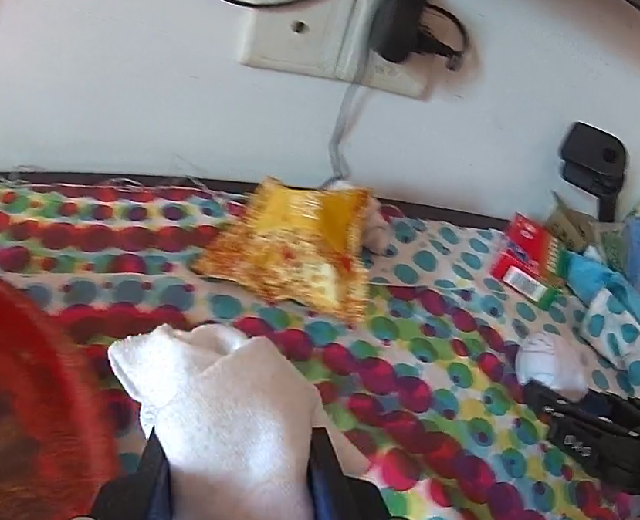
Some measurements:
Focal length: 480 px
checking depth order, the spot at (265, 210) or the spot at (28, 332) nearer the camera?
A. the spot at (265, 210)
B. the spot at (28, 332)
B
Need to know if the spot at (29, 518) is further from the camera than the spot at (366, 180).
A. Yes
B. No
B
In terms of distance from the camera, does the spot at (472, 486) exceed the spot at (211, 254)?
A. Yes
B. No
B
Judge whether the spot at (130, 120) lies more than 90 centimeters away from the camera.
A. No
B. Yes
A
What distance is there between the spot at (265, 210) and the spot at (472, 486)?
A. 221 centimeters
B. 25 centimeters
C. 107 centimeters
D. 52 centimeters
B
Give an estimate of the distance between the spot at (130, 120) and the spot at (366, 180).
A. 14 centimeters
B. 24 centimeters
B
